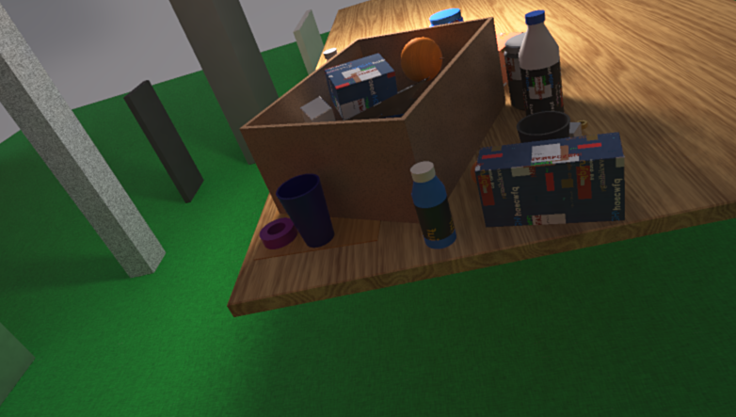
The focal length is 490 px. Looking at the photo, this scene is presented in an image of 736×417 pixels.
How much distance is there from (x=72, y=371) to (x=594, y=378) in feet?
5.630

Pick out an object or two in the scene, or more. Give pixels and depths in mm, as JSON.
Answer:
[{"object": "cup", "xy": [307, 208], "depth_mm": 706}, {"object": "plate", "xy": [388, 103], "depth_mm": 790}, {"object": "bottle", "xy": [432, 206], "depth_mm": 631}]

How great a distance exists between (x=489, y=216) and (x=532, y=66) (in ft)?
0.923

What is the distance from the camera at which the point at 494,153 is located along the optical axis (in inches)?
25.59

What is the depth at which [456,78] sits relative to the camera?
765 millimetres

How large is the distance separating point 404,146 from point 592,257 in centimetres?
106.8

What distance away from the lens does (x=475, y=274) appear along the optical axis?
156.7 centimetres

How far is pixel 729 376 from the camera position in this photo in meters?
1.075

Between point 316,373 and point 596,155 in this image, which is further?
point 316,373

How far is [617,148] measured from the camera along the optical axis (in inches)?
22.78

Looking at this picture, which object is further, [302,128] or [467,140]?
[467,140]

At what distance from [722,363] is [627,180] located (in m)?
0.731

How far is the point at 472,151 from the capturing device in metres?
0.839

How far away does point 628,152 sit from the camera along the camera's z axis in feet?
2.385

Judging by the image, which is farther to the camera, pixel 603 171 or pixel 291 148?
pixel 291 148

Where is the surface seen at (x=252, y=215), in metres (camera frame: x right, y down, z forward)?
(-0.549, 0.031, 2.333)

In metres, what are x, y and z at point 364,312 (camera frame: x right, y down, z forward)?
(-0.010, 0.336, 1.568)

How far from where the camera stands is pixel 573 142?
61.7 cm
